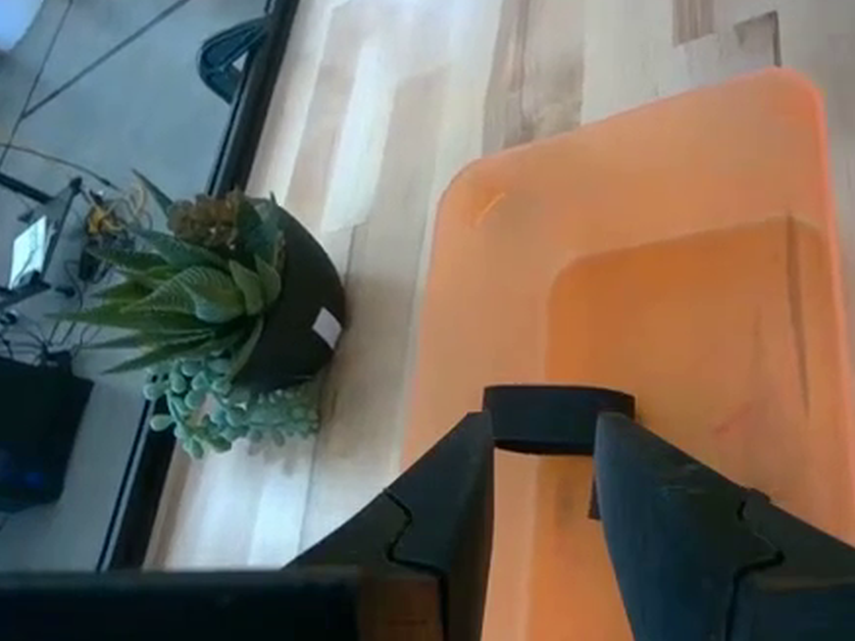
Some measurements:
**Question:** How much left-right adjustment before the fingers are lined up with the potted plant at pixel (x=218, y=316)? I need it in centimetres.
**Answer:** About 12.2 centimetres left.

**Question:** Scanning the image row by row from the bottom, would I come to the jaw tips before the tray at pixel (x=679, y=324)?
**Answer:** Yes.

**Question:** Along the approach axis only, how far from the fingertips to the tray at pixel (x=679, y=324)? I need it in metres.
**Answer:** Around 0.123 metres forward.

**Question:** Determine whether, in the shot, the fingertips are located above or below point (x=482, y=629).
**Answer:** In the shot, the fingertips are above point (x=482, y=629).

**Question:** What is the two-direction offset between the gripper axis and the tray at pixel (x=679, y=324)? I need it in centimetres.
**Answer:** You'd move 6.0 centimetres right and 2.2 centimetres down.

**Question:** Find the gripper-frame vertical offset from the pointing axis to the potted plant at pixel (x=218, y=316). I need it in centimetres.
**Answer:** It's 2.9 centimetres down in the gripper's frame.

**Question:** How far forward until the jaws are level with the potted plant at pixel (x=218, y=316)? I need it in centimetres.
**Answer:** 15.2 centimetres.

